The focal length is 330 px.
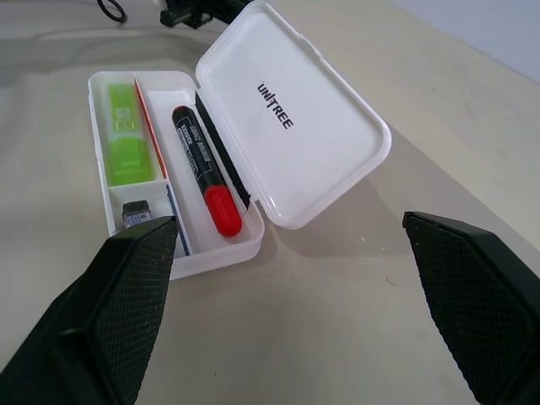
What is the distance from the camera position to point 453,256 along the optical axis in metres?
0.077

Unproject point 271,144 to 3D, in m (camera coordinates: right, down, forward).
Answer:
(0.004, -0.040, 0.236)

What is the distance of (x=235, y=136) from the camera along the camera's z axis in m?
0.264

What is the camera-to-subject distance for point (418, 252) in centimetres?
9.5

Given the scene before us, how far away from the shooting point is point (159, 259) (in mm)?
86

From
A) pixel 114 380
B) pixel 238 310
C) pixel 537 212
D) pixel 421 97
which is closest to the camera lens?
pixel 114 380

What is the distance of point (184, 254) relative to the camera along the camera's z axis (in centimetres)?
20.2

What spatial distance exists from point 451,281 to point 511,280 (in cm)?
1.6

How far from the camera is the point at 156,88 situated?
304 millimetres

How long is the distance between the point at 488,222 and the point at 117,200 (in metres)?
0.302

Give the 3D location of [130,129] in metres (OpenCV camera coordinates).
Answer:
(-0.105, -0.056, 0.257)

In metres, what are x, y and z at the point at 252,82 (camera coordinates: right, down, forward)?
(-0.010, -0.096, 0.265)

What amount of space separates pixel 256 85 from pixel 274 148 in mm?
62

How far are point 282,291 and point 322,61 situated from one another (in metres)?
0.148

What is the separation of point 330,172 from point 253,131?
8.1 centimetres

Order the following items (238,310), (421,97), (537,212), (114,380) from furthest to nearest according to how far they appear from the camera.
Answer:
(421,97), (537,212), (238,310), (114,380)

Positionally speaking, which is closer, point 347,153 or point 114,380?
point 114,380

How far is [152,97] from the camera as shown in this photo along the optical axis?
30.3 centimetres

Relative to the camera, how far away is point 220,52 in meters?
0.304

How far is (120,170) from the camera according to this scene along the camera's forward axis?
230 millimetres

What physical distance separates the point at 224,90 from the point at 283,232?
14.0cm

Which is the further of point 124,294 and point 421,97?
point 421,97

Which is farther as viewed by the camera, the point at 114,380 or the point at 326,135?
the point at 326,135
